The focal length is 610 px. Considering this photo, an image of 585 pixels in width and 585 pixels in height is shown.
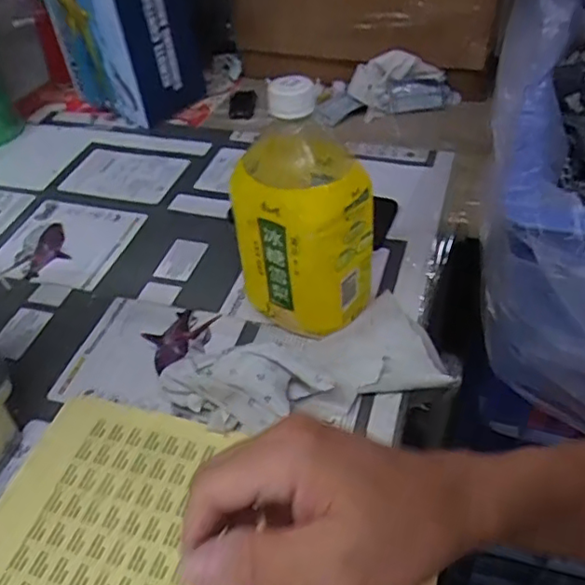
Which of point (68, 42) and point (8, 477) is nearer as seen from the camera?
point (8, 477)

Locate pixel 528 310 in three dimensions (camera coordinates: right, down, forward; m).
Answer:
(0.197, 0.015, 0.510)

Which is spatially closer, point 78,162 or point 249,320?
point 249,320

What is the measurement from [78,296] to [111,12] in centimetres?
34.6

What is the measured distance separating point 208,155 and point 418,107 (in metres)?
0.278

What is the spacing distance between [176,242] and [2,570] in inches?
12.85

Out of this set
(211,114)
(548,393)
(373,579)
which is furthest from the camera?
(211,114)

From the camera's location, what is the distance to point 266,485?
260 mm

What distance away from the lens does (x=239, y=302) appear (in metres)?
0.555

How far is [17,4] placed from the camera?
0.812 metres

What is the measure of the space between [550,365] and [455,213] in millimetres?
178

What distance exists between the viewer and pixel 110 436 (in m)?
0.454

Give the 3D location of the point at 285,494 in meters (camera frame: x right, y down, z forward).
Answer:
(-0.003, 0.086, 0.260)

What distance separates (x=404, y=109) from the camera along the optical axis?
0.788m

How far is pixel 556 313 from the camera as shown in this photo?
1.599ft

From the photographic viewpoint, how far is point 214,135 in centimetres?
77.1

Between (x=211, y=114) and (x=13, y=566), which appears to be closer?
(x=13, y=566)

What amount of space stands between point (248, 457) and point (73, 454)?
232mm

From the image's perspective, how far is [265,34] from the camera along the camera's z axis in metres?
0.806

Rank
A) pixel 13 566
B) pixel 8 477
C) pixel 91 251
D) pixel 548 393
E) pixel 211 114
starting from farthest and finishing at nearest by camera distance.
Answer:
pixel 211 114, pixel 91 251, pixel 548 393, pixel 8 477, pixel 13 566

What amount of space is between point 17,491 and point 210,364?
15.8 cm

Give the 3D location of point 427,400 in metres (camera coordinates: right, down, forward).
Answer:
(0.112, 0.089, 0.508)

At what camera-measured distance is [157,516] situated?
0.406 meters
